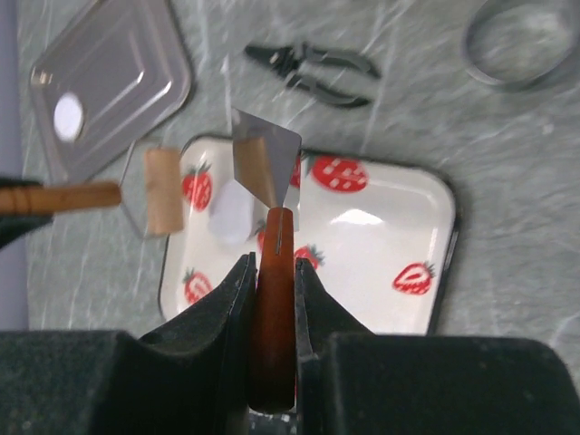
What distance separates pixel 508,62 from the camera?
344 mm.
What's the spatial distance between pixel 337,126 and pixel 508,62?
169 mm.
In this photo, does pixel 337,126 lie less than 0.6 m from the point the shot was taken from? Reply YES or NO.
YES.
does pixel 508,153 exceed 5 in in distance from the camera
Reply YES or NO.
YES.
